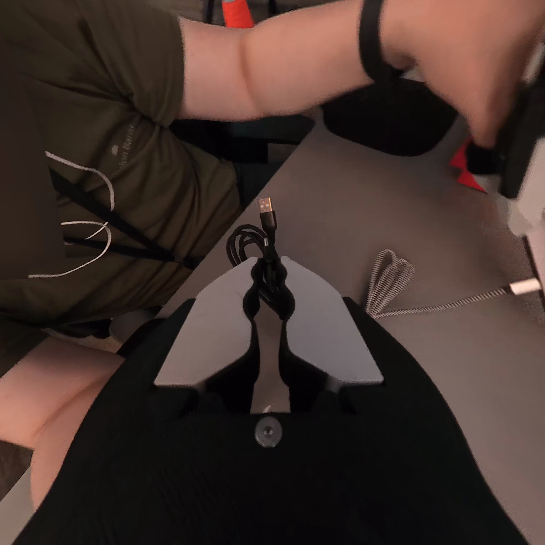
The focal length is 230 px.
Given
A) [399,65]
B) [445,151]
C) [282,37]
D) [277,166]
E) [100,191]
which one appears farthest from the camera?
[277,166]

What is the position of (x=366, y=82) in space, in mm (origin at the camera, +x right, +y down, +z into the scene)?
(90, -183, 221)

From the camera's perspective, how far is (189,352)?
73mm

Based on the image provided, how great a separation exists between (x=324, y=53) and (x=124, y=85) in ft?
0.788

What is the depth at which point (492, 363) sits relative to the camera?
0.757 feet

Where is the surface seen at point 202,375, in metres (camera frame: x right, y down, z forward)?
(-0.020, 0.029, 0.066)

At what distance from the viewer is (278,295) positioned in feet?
0.465

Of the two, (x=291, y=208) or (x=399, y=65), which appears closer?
(x=399, y=65)

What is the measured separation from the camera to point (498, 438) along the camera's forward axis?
8.30 inches

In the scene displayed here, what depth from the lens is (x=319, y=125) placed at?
39.1 cm

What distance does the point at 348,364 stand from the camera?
6.9cm

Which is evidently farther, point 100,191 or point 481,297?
point 100,191

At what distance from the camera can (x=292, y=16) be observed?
228mm

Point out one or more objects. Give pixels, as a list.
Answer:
- bundled black cable (269, 221)

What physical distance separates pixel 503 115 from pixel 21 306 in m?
0.464

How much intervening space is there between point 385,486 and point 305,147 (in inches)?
16.66

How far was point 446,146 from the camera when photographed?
32.3cm
